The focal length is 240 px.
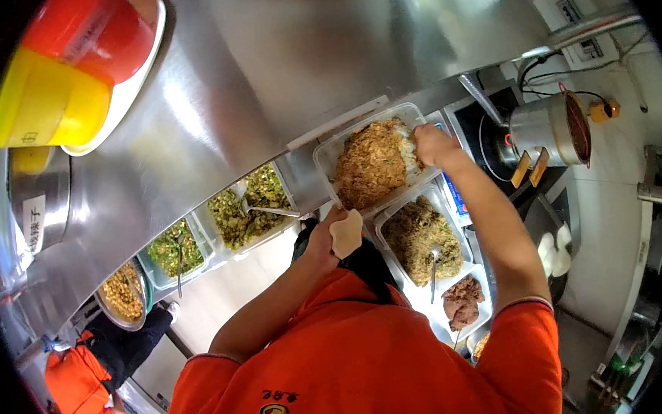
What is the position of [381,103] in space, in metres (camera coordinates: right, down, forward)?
(0.037, -0.078, 0.163)

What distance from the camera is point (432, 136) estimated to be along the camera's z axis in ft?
1.331

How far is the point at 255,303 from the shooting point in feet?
1.281

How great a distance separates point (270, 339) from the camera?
343mm

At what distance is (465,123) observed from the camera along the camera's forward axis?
1.752ft

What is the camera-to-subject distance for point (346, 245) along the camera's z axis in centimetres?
50.2

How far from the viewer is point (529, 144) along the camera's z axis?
1.394 ft

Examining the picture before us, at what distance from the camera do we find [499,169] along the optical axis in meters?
0.545

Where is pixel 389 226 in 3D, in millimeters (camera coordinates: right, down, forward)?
(157, 53, 626)

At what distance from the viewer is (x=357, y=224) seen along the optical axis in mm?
491

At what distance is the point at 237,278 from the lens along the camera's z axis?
55.53 inches
